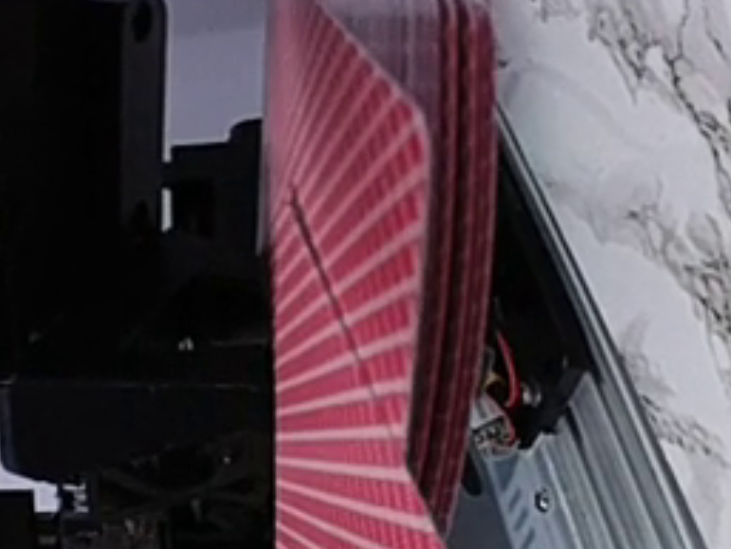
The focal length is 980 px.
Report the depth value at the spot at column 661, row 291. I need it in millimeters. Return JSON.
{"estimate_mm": 326}

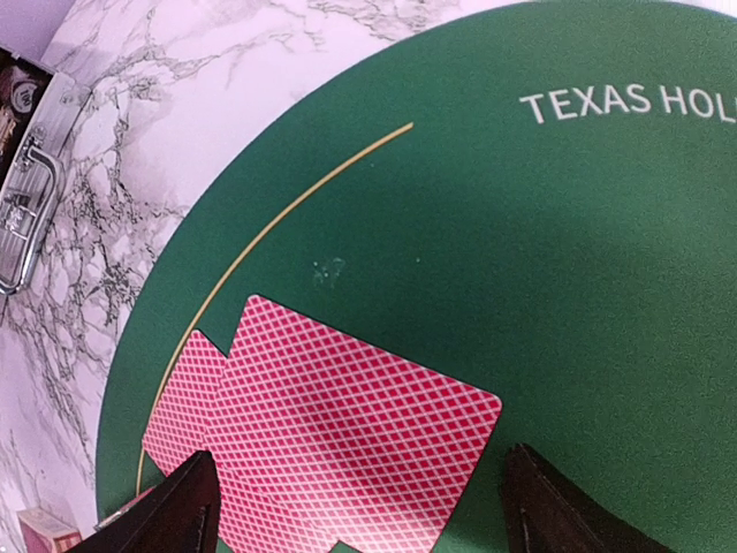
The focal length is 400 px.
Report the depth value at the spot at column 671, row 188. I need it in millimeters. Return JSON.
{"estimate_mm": 89}

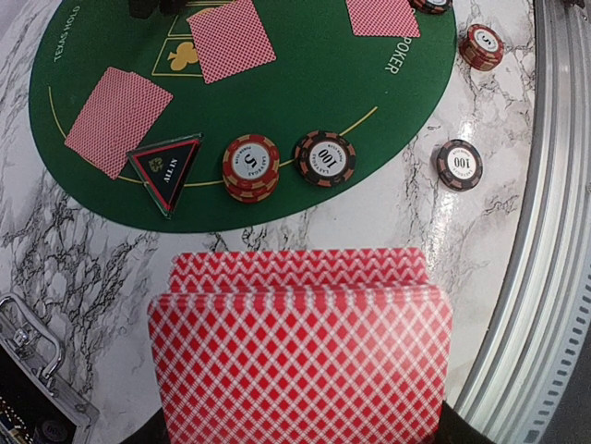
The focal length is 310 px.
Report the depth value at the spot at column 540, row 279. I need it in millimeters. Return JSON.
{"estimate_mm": 217}

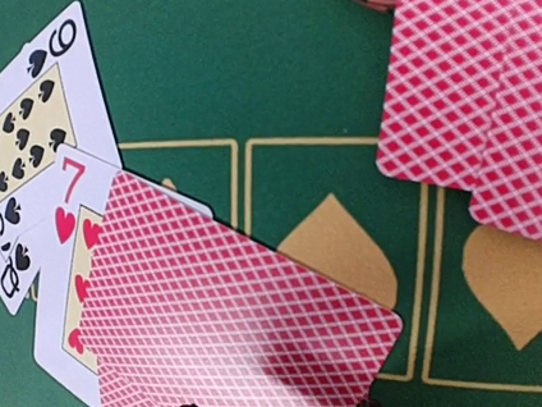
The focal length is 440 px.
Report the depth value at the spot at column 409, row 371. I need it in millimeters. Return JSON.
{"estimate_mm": 95}

